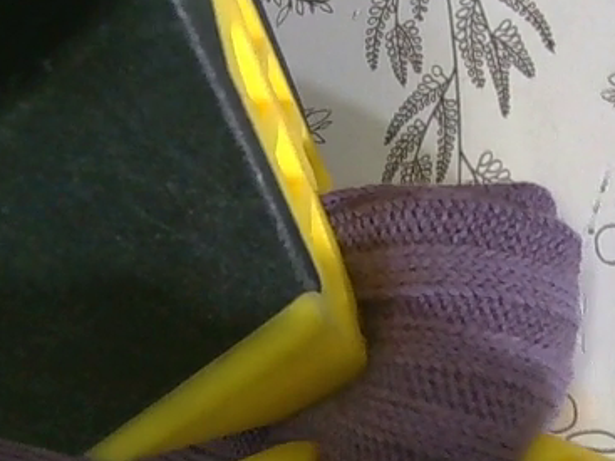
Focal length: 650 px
Relative to the camera, the purple sock at <444, 334> sits at a depth of 3 inches.
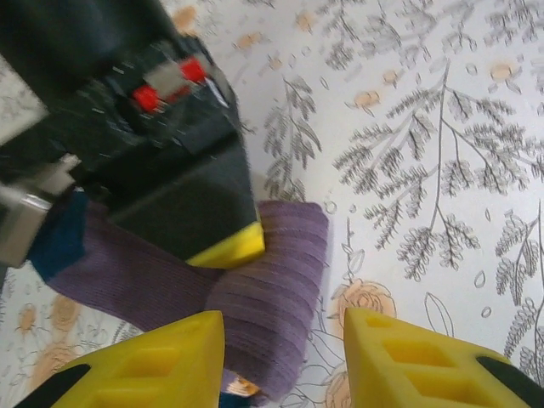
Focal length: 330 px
Relative to the camera, the purple sock at <280, 255> sits at a depth of 6 inches.
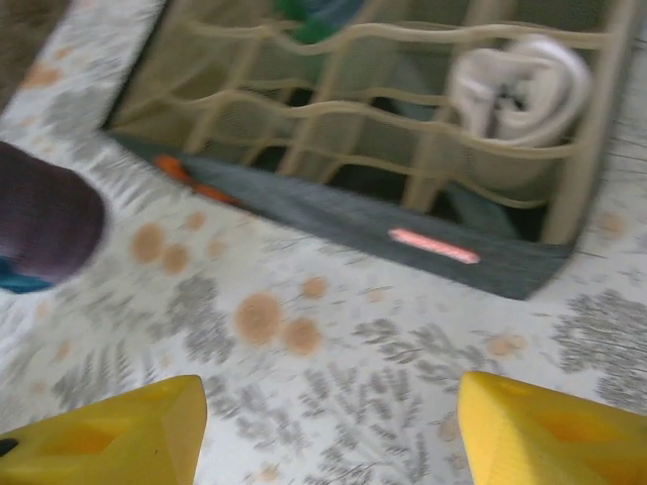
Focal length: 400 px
Relative to the camera, the rolled white sock at <521, 86> sits at a depth of 8 inches.
